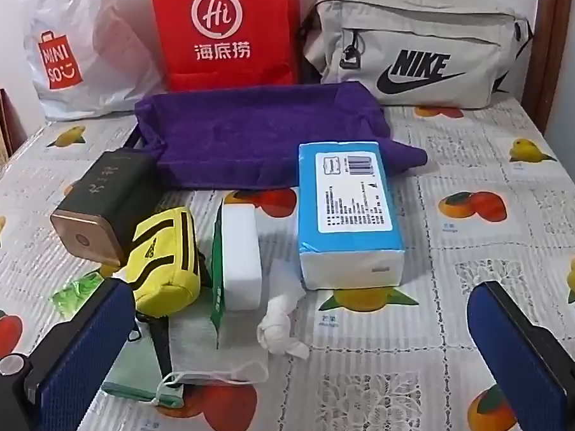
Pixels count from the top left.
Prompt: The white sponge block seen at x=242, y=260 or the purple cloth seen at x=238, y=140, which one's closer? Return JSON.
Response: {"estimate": "white sponge block"}

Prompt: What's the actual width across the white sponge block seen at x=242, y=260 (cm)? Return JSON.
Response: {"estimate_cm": 3.1}

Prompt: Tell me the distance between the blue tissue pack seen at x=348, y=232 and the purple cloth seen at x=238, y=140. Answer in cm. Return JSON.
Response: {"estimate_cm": 27.6}

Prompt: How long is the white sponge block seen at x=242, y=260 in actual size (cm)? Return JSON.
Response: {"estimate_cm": 9.2}

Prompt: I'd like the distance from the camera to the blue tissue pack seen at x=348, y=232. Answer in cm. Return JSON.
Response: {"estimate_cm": 32.8}

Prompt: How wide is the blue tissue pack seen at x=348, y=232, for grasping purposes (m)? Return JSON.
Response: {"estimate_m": 0.087}

